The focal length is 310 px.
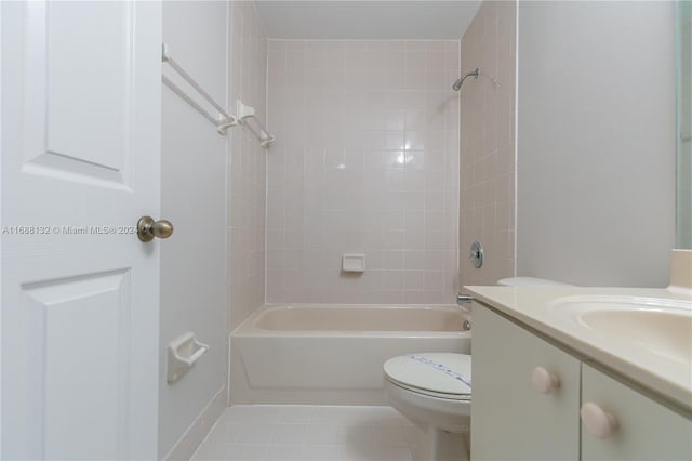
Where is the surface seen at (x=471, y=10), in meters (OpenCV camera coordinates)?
(0.80, -1.40, 1.96)

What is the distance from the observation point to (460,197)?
7.38ft

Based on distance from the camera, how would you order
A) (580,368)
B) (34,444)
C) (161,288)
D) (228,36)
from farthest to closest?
(228,36), (161,288), (34,444), (580,368)

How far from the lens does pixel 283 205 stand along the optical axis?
2281 millimetres

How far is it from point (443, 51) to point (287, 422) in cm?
257

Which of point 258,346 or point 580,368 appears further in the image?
point 258,346

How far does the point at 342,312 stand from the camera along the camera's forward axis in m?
2.22

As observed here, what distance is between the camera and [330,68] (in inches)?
89.7

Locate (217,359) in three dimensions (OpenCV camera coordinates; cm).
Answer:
(-62, 62, 149)

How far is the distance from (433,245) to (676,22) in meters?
1.63

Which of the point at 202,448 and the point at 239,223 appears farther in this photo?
the point at 239,223

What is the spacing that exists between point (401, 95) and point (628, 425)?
2.31 m

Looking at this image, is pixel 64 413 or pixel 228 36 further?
pixel 228 36

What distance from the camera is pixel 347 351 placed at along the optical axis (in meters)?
1.60

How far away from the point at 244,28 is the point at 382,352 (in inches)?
77.4

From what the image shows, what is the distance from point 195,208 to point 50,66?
2.64 ft

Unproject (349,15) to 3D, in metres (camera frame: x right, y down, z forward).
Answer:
(0.02, -1.40, 2.01)

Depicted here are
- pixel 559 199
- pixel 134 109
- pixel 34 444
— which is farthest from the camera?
pixel 559 199

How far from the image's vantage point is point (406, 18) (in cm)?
203

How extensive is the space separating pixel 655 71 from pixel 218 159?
1.56 meters

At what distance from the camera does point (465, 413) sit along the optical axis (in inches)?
38.4

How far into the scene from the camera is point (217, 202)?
56.7 inches

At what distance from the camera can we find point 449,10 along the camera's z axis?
195cm
